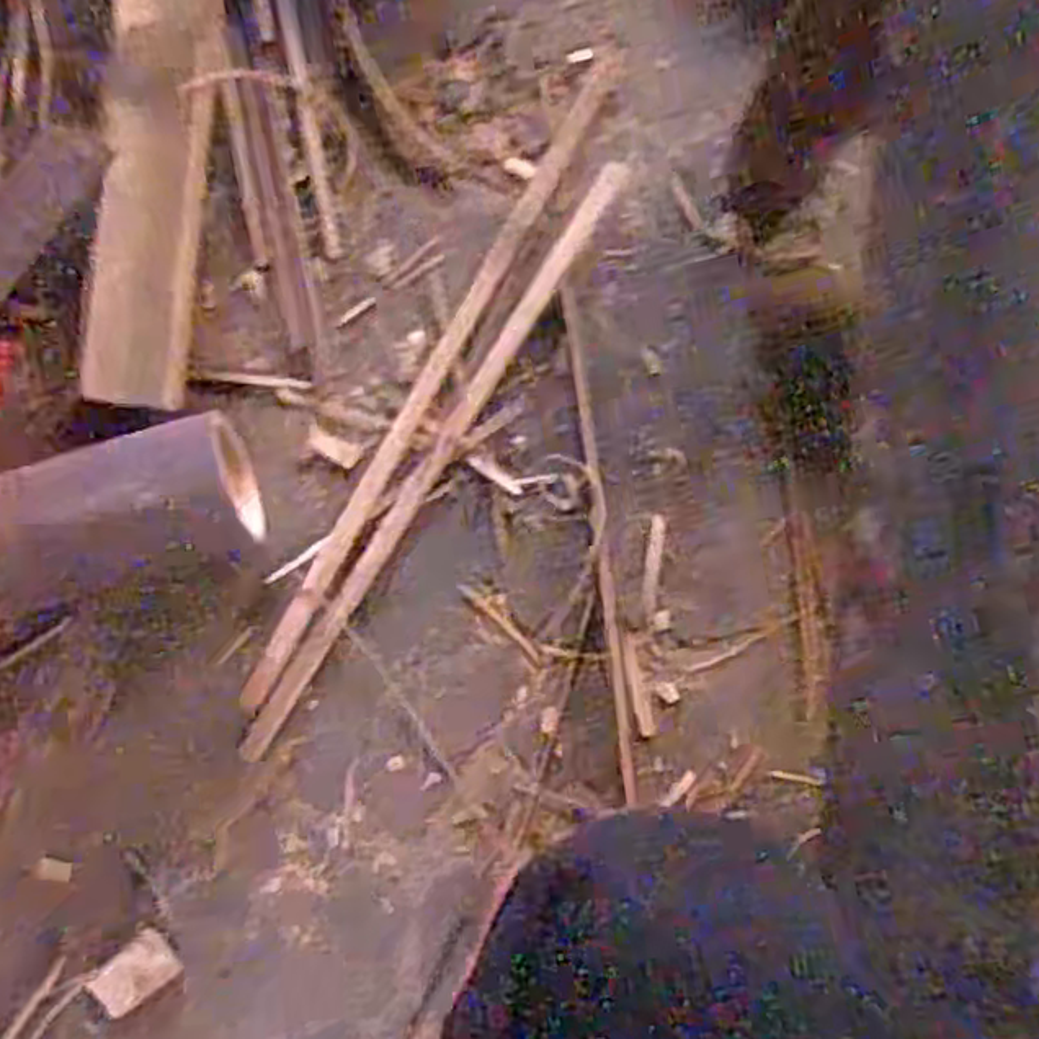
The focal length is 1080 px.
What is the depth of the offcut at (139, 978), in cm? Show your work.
Opposite edges: (96, 1003), (171, 944)
Real span ≈ 5.8 cm
Apparent span = √((171 − 96)² + (1003 − 944)²) = 95 px
Distance = focal length × real span ÷ apparent span = 1080 × 5.8 ÷ 95 = 65.9 cm
